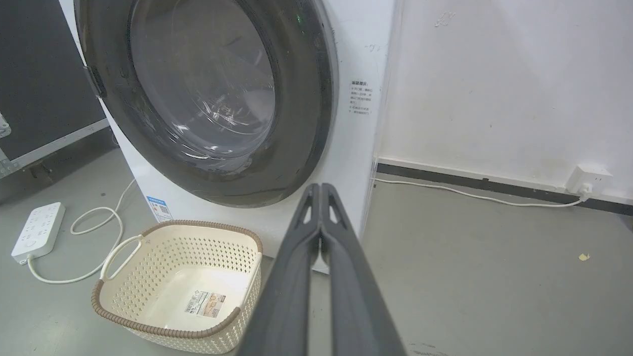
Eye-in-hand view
which is deeper the door seen at (205,84) or the surface at (111,233)
Use a full sentence.

Between the door seen at (205,84) and the surface at (111,233), the object deeper in the scene is the surface at (111,233).

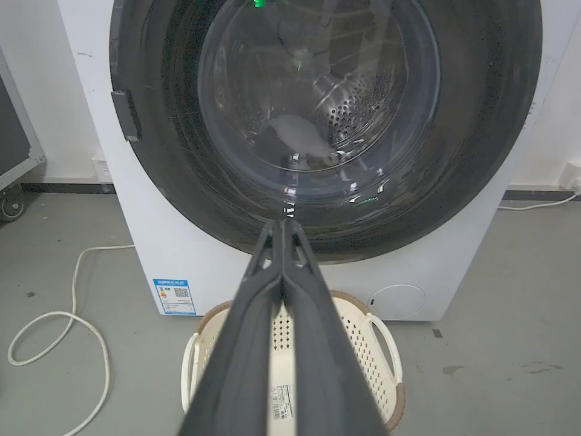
which is deeper the surface at (22,320) or the door seen at (319,91)
Use a full sentence.

Between the surface at (22,320) and the door seen at (319,91), the object deeper in the scene is the surface at (22,320).

